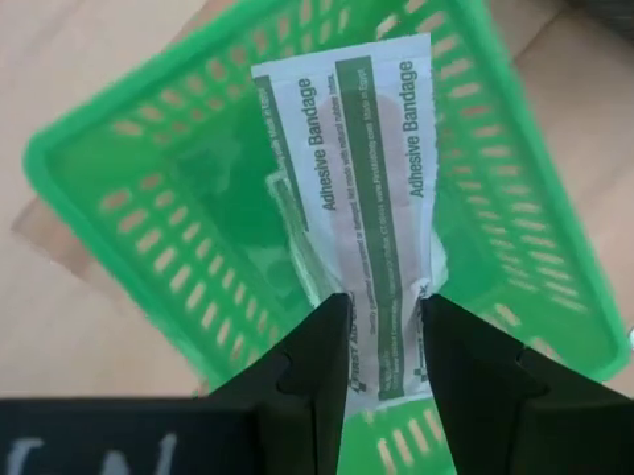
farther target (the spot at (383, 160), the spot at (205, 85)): The spot at (205, 85).
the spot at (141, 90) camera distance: 100 mm.
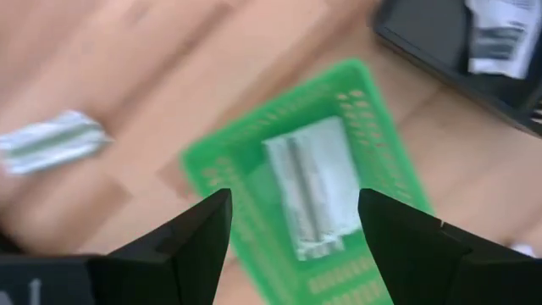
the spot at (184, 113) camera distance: 203 mm.
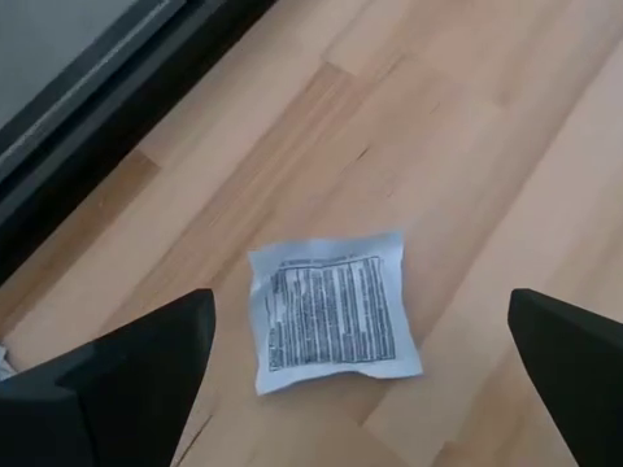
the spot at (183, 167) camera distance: 160 mm.
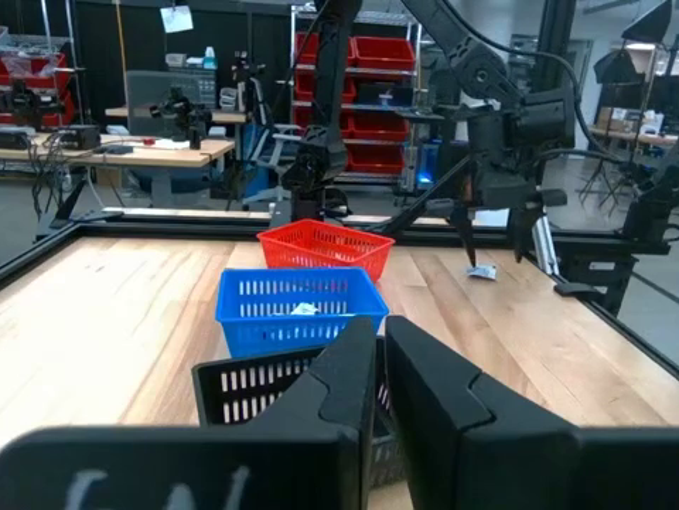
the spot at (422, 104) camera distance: 4867 mm.
